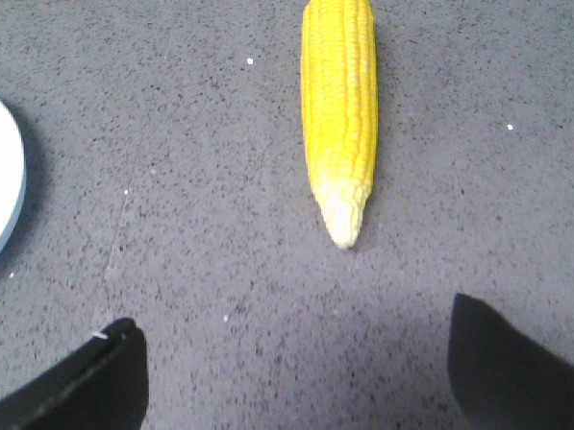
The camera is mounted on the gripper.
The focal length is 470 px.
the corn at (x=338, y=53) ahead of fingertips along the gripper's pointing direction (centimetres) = 21.4
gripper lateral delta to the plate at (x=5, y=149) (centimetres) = 18.8 left
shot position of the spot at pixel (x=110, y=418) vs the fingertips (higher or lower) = lower
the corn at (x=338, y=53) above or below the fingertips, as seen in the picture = above
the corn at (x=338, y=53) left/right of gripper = right
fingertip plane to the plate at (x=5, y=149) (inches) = 8.0
